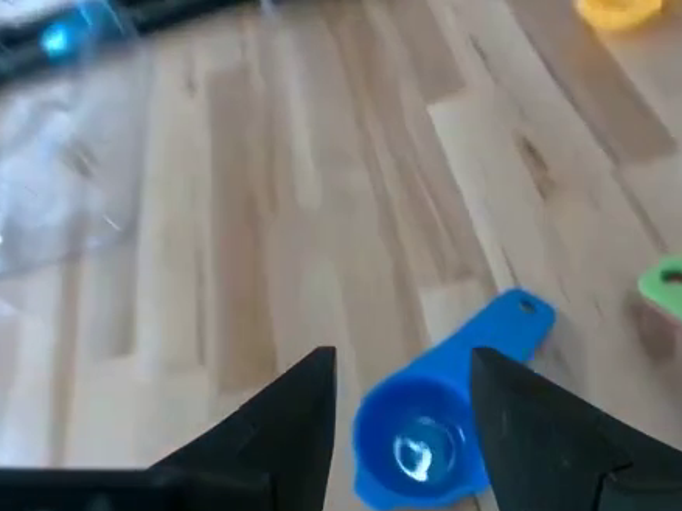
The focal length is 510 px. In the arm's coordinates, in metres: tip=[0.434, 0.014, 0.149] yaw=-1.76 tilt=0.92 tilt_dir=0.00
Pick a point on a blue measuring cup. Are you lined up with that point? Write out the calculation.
Blue measuring cup: pixel (417, 455)
Spot straight below the gripper: (461, 478)
Offset right in the image ~ -0.020 m
Offset up in the image ~ 0.013 m
Image right, in the arm's axes = (cos(yaw), sin(yaw)) = (cos(-1.76), sin(-1.76)) = (-0.188, -0.982)
Image up, in the arm's axes = (-sin(yaw), cos(yaw)) = (0.982, -0.188)
Move = offset right * image right + offset up * image up = -0.020 * (-0.188, -0.982) + 0.013 * (0.982, -0.188) = (0.017, 0.017) m
Target = tip + move = (0.434, 0.014) + (0.017, 0.017) = (0.451, 0.031) m
Distance to move = sqrt(0.017**2 + 0.017**2) = 0.024 m
Lined up (within 0.02 m)? 0.024 >= 0.02, so no
